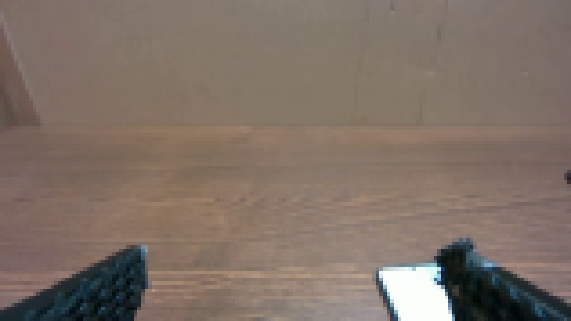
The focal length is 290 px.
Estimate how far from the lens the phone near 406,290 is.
27.4 centimeters

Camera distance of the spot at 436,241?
33.5 centimeters

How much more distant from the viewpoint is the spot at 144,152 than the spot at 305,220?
15.3 centimeters

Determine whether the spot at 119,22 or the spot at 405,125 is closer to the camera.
The spot at 119,22

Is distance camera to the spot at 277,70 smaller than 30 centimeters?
Nope

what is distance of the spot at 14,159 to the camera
49.3 centimeters

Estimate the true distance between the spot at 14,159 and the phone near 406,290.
63.4 centimeters

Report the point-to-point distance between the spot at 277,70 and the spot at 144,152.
29.3 centimeters

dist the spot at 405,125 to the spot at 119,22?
60.3 centimeters

